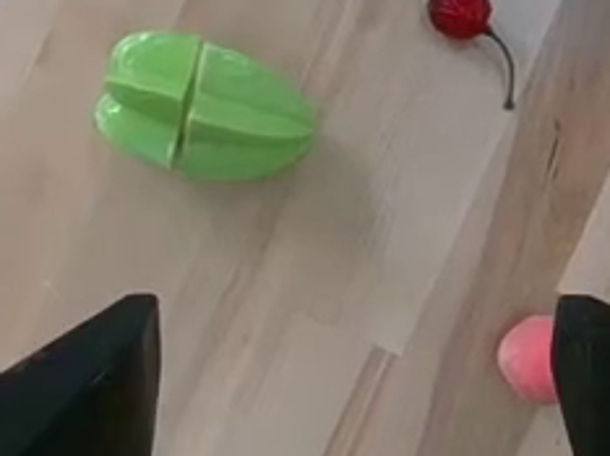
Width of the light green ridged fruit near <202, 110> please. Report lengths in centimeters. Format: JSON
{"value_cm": 4.5}

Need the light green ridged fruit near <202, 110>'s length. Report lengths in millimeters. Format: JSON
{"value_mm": 75}

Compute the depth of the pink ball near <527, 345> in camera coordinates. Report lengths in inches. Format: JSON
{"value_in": 12.1}

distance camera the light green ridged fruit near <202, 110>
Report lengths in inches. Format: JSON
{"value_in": 11.4}

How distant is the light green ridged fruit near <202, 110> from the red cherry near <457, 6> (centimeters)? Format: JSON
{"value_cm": 10.5}

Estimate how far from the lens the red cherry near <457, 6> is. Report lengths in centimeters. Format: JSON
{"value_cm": 31.6}

